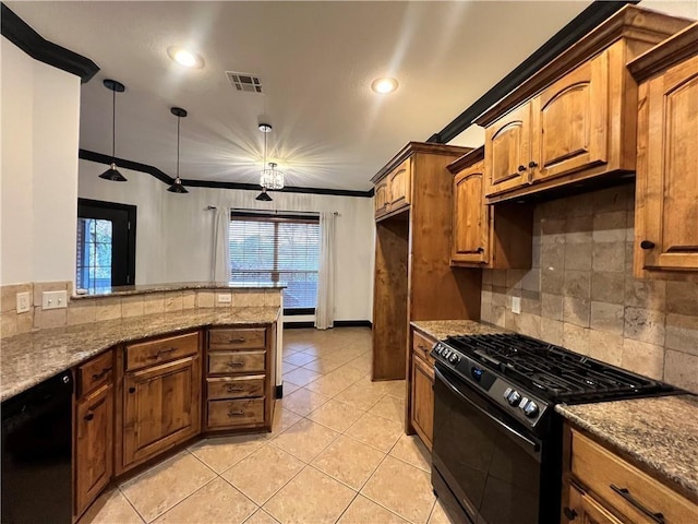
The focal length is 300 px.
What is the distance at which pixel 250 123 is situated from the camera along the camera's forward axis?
3004 millimetres

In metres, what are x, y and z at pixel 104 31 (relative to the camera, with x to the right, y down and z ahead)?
(-1.48, -1.40, 1.83)

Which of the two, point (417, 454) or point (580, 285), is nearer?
point (580, 285)

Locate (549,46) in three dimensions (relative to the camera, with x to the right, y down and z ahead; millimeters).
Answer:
(1193, -1284, 1802)

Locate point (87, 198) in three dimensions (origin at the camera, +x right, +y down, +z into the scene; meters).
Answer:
(-3.30, -0.80, 3.81)

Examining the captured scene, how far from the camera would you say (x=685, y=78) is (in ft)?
3.32

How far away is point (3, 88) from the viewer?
5.72ft

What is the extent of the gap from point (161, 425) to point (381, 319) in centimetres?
225

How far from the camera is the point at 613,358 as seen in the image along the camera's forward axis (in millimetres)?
1524

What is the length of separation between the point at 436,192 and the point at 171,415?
102 inches

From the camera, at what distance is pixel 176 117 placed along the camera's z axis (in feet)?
9.62

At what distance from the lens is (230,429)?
7.79ft

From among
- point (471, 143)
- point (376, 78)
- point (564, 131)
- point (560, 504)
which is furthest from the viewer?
point (471, 143)

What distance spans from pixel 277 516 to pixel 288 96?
292 centimetres

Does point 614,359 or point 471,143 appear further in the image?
point 471,143

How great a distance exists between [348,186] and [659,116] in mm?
4722

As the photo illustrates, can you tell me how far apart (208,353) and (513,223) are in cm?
238

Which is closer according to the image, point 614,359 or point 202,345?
point 614,359

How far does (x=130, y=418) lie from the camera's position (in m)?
1.89

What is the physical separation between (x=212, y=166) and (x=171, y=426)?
3561 millimetres

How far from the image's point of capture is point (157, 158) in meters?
4.15

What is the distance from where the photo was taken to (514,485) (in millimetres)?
1248

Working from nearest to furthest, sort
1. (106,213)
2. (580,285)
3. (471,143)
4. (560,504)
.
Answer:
(560,504) → (580,285) → (471,143) → (106,213)
